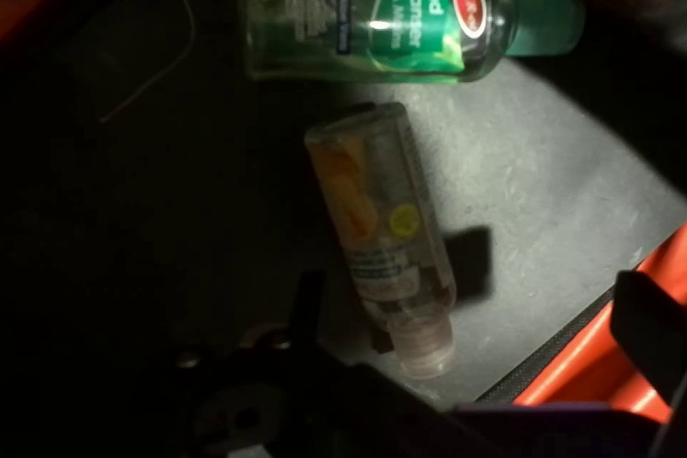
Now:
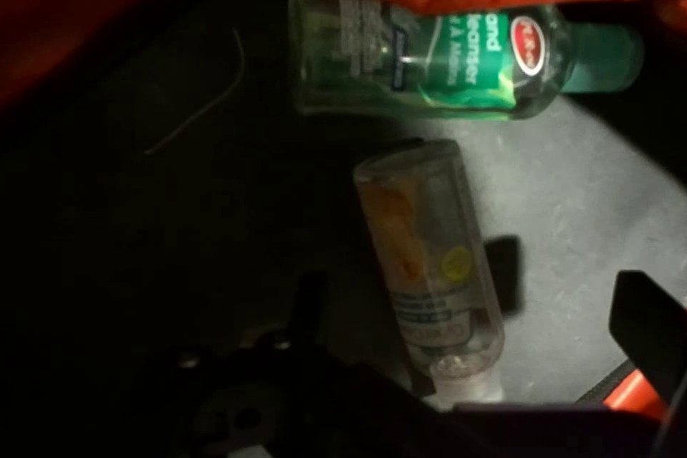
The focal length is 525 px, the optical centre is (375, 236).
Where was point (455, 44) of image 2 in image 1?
[397, 8]
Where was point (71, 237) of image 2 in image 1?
[32, 204]
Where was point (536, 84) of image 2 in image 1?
[481, 47]
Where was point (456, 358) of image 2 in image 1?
[409, 311]
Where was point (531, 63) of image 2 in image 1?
[473, 26]
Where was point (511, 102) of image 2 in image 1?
[459, 65]
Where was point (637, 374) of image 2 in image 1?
[590, 328]
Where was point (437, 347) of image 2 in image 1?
[391, 302]
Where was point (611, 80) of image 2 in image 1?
[554, 43]
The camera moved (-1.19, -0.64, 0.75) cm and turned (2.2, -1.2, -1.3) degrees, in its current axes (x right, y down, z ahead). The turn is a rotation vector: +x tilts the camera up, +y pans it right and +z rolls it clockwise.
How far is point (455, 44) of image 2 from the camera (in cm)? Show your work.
In image 1: (397, 8)
Lens distortion: small
With the camera's turn undone = (397, 8) rotated by (-2.2, 1.2, 1.3) degrees = (412, 32)
Parallax in x = 412 − 455 = -43 px
Pixels from centre = 412 − 375 = 37 px
Depth = (focal length × move right − pixels from centre × move ahead) ÷ parallax = (525 × (-1.19) − 37 × 0.75) ÷ (-43) = (-624.75 − 27.75) ÷ (-43) = -652.5 ÷ (-43) = 15.2 cm
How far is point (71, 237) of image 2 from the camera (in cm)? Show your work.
In image 1: (32, 204)
Lens distortion: small
With the camera's turn undone = (32, 204) rotated by (-2.2, 1.2, 1.3) degrees = (49, 217)
Parallax in x = 49 − 71 = -22 px
Pixels from centre = 49 − 375 = -326 px
Depth = (focal length × move right − pixels from centre × move ahead) ÷ parallax = (525 × (-1.19) − (-326) × 0.75) ÷ (-22) = (-624.75 − (-244.5)) ÷ (-22) = -380.25 ÷ (-22) = 17.3 cm
